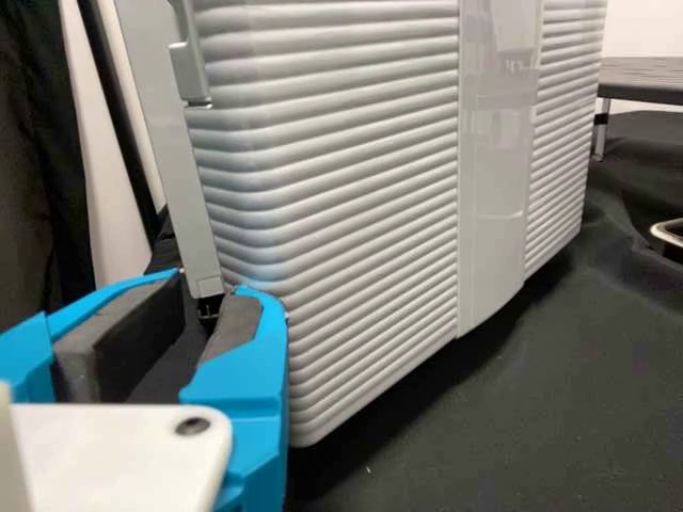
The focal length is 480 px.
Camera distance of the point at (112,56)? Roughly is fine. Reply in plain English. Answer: 0.89 m.
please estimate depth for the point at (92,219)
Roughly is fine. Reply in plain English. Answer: The point at (92,219) sits about 0.97 m away.
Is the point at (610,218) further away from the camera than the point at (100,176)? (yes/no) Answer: No
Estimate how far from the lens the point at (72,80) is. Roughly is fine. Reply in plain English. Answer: 0.88 m, roughly.
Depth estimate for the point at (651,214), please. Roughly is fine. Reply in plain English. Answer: Roughly 0.52 m from the viewpoint.
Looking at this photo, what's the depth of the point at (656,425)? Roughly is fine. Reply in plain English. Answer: 0.25 m, roughly.
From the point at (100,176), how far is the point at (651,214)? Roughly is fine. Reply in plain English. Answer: Best guess: 0.92 m.
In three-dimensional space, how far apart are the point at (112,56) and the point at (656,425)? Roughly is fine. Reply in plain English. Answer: Estimated: 0.97 m.
